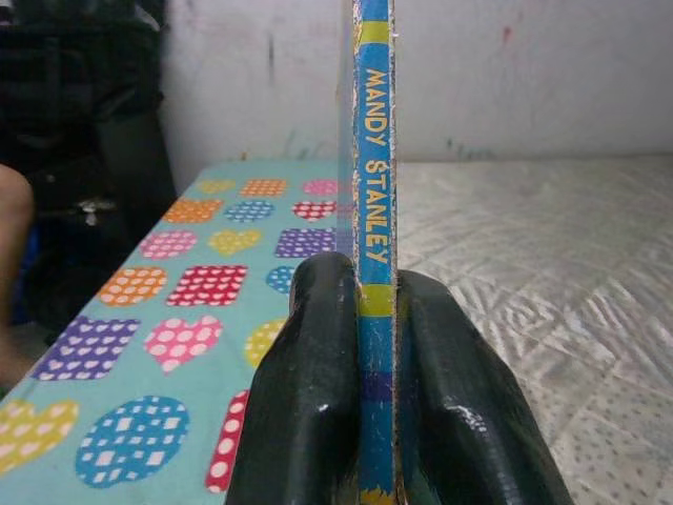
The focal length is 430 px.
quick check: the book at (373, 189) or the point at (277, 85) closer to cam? The book at (373, 189).
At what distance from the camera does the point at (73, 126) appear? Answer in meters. It's 1.022 m away.
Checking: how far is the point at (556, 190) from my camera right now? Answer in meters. About 1.164 m from the camera.
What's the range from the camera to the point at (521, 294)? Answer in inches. I'd say 29.3 in.
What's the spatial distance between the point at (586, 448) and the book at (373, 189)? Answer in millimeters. It's about 535 mm.
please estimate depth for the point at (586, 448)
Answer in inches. I'd estimate 18.8 in.
